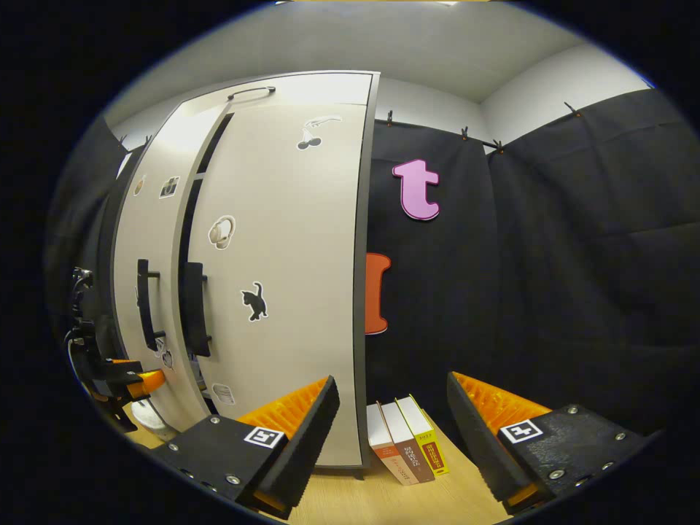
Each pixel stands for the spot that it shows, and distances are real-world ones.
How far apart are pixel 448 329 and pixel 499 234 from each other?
52.3 cm

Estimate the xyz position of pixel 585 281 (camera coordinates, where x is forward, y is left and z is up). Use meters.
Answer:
(0.450, -0.762, -0.064)

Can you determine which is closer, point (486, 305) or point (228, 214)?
point (228, 214)

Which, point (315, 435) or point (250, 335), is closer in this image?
point (315, 435)

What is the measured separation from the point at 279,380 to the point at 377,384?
1.977 ft

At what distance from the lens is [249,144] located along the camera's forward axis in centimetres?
32.4

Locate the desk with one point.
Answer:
(372, 503)

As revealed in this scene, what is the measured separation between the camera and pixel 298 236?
319 mm

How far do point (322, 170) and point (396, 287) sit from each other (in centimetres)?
57.1

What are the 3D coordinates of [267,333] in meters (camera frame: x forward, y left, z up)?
(0.304, 0.123, -0.113)

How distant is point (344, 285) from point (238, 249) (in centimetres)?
16.7

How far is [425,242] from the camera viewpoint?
81.1 cm

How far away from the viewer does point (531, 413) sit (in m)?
0.060

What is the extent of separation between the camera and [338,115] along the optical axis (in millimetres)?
344

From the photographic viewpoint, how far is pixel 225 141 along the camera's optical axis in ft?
1.053

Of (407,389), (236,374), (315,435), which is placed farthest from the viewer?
(407,389)

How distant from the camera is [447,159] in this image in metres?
0.868

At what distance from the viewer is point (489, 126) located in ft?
4.559
